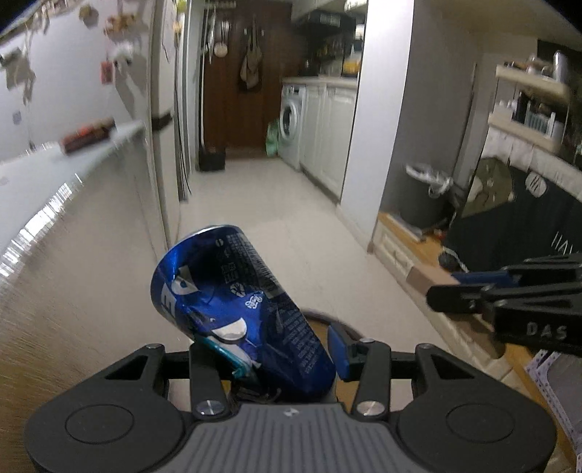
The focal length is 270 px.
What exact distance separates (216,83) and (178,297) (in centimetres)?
314.4

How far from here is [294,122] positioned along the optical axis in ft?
7.644

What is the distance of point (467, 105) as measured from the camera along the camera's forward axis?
962 millimetres

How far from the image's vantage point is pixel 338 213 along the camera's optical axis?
1.817 m

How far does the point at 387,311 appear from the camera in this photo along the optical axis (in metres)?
1.147

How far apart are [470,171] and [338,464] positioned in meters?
1.629

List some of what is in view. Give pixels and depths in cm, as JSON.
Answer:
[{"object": "lined bin", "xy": [426, 197], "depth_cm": 112.5}, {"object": "can", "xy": [240, 309], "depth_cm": 10.2}]

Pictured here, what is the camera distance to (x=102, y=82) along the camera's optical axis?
2.167 feet

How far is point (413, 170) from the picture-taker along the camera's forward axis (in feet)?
3.736

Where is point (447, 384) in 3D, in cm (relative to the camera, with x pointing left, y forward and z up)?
(-4.4, 6.2, -3.3)

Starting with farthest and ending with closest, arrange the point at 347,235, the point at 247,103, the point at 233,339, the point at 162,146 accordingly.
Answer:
the point at 247,103 → the point at 347,235 → the point at 162,146 → the point at 233,339

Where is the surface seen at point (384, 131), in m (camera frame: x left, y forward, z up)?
(-0.463, 1.182, 0.670)

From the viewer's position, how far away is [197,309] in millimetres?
97

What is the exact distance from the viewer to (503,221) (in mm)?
747

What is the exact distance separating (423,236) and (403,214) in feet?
0.569

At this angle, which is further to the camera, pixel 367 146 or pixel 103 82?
pixel 367 146

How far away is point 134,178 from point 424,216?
120.9 cm

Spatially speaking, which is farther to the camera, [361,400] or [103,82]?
[103,82]
